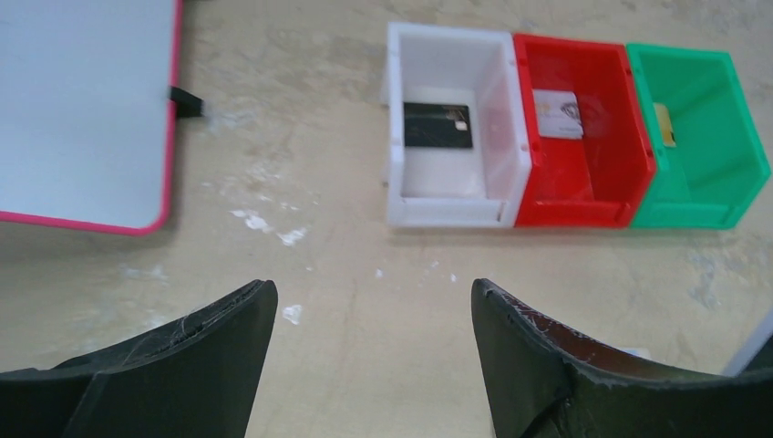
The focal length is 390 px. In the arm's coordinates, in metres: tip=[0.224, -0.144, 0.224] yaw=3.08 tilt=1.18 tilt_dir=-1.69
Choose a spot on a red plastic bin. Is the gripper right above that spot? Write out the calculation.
Red plastic bin: at (592, 175)
Going straight down, the gripper lands at: (348, 331)
Gap right in the image ~ 0.255 m
Gap up in the image ~ 0.164 m
Image right, in the arm's axes = (cos(yaw), sin(yaw)) = (cos(3.08), sin(3.08)) = (-0.998, 0.062)
Image up, in the arm's axes = (-sin(yaw), cos(yaw)) = (-0.062, -0.998)
Move = gap right * image right + gap up * image up = 0.255 * (-0.998, 0.062) + 0.164 * (-0.062, -0.998) = (-0.265, -0.148) m
New position = tip + move = (0.224, -0.144) + (-0.265, -0.148) = (-0.041, -0.292) m
Length of the move = sqrt((-0.265)**2 + (-0.148)**2) = 0.304 m
Lined up (within 0.02 m)? 0.304 >= 0.02, so no
